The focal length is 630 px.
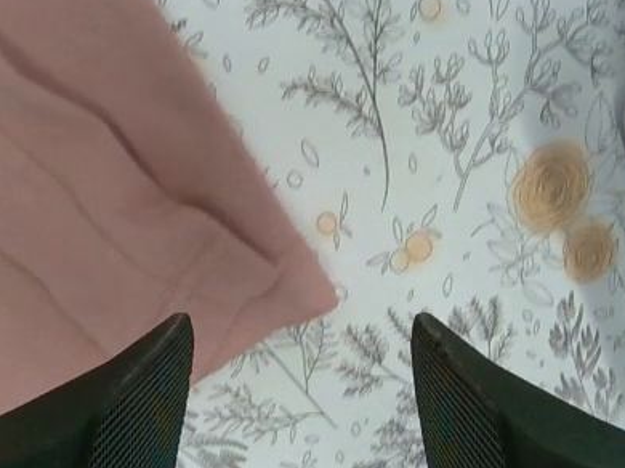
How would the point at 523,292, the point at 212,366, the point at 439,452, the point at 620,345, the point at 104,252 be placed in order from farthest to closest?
the point at 620,345 → the point at 523,292 → the point at 212,366 → the point at 104,252 → the point at 439,452

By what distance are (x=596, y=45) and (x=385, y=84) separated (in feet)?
0.311

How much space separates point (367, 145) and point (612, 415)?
206 millimetres

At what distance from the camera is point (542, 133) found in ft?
0.871

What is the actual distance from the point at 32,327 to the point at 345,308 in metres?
0.121

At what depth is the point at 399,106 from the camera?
0.243m

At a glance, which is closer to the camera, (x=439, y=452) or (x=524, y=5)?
(x=439, y=452)

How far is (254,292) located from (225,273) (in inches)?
0.57

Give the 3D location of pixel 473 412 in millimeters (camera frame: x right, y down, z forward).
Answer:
(24, 27, 93)

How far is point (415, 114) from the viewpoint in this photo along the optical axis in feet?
0.808

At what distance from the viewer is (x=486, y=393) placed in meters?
0.095

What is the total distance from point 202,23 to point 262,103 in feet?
0.111

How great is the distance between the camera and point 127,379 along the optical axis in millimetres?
100

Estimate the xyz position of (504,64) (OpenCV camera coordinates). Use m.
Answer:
(0.076, -0.067, 0.251)

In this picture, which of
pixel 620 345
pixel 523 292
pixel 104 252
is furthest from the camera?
pixel 620 345

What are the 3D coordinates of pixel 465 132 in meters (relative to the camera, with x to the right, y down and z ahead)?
(0.061, -0.041, 0.255)

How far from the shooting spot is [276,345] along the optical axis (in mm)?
258

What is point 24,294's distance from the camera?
222 millimetres

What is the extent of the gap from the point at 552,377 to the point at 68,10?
0.264 metres

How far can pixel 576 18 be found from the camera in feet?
0.835

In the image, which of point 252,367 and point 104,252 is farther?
point 252,367

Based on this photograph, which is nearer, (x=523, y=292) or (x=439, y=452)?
(x=439, y=452)

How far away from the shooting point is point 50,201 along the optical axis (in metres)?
0.216
